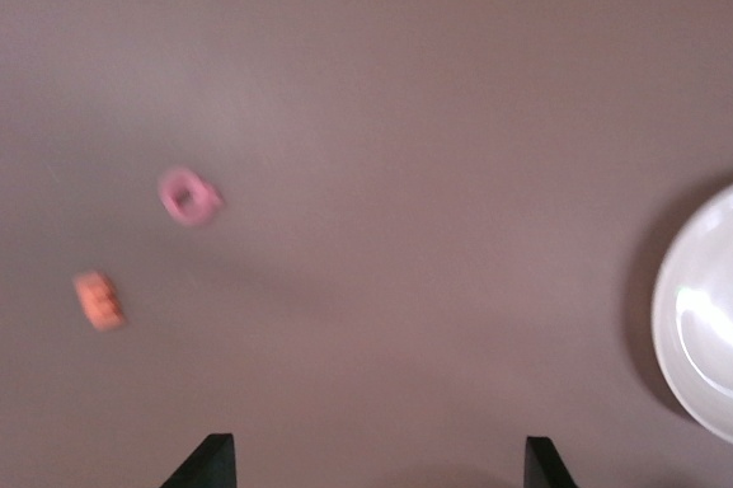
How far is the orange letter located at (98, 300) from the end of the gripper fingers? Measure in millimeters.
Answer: 295 millimetres
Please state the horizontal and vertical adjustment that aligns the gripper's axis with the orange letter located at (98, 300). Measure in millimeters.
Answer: left: 219 millimetres, then up: 28 millimetres
